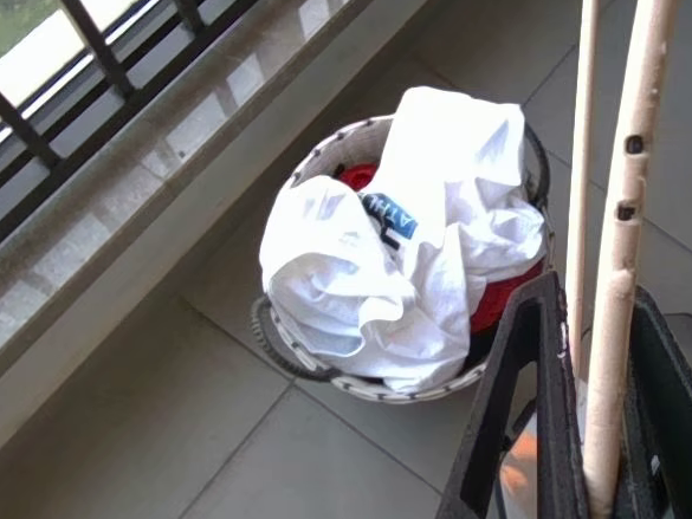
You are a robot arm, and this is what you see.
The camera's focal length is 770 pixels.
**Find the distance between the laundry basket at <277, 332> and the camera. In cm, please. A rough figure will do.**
Somewhere near 95 cm.

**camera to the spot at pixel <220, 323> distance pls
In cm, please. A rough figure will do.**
That's 129 cm.

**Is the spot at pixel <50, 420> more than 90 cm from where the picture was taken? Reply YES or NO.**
YES

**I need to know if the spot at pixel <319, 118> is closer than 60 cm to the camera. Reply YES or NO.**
NO

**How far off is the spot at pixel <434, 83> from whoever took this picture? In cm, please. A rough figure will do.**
141 cm from the camera.

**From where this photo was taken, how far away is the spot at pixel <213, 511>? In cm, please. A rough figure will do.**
The depth is 119 cm.

